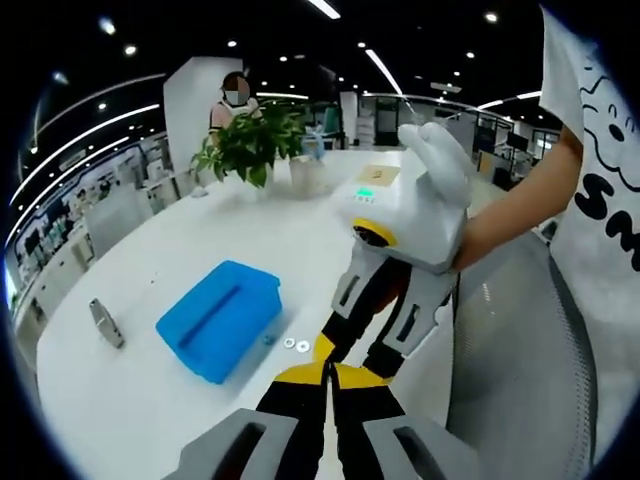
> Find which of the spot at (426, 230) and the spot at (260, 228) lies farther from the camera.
The spot at (260, 228), it's more distant.
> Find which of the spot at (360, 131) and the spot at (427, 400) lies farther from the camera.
The spot at (360, 131), it's more distant.
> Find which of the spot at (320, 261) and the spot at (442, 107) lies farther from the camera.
The spot at (442, 107), it's more distant.
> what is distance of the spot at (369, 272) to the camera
Looks like 16.0 centimeters.
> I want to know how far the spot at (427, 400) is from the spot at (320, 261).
That's roughly 29.2 centimeters.
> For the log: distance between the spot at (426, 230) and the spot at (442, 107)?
That's roughly 650.1 centimeters.
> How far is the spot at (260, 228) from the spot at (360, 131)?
That's roughly 578.9 centimeters.
